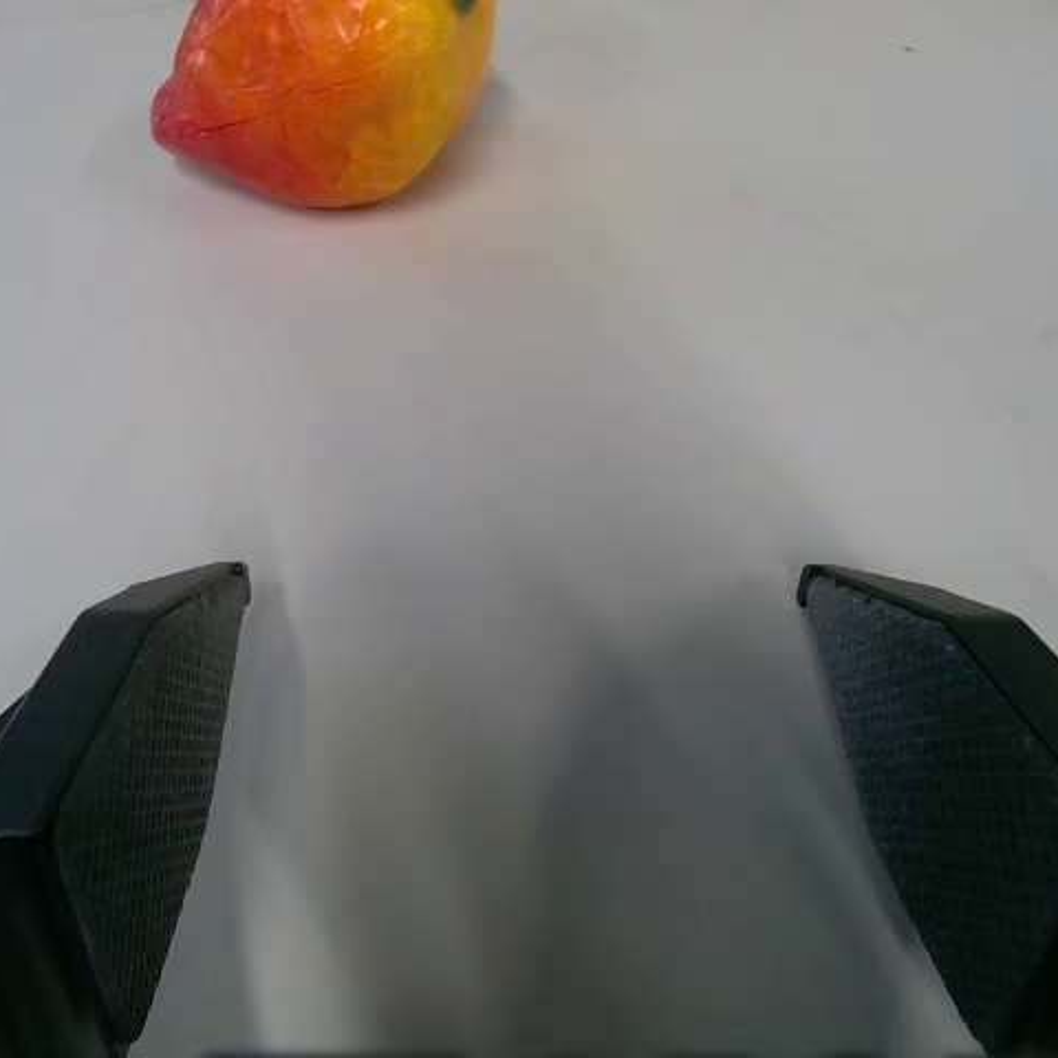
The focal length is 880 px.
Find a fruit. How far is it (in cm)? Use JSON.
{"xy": [329, 89], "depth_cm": 14.8}
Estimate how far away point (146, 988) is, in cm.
6.9
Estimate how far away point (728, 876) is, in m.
0.089
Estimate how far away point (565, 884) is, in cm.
9.0
